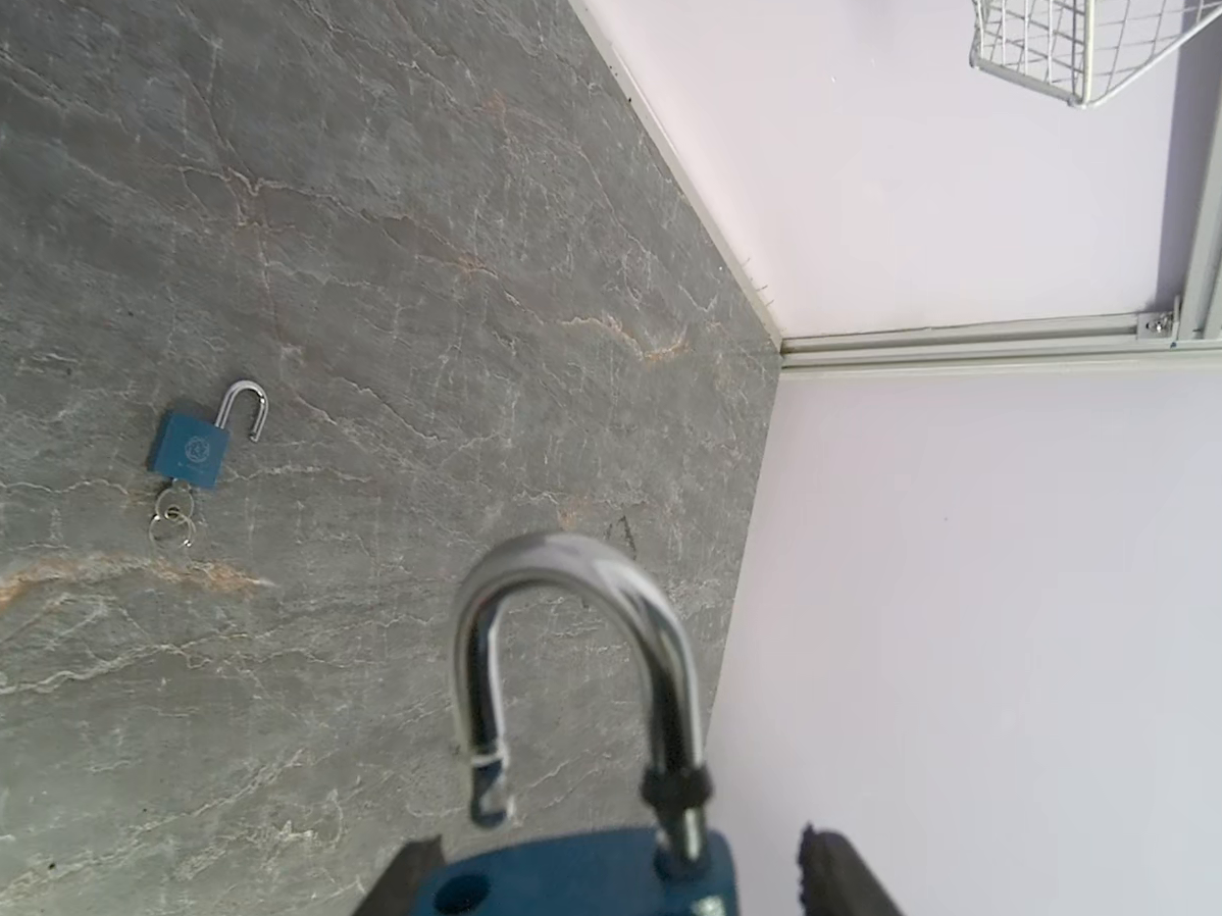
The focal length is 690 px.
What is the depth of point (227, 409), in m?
0.30
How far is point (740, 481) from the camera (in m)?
0.75
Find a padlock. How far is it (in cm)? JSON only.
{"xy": [189, 450], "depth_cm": 28.2}
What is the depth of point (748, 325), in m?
0.74
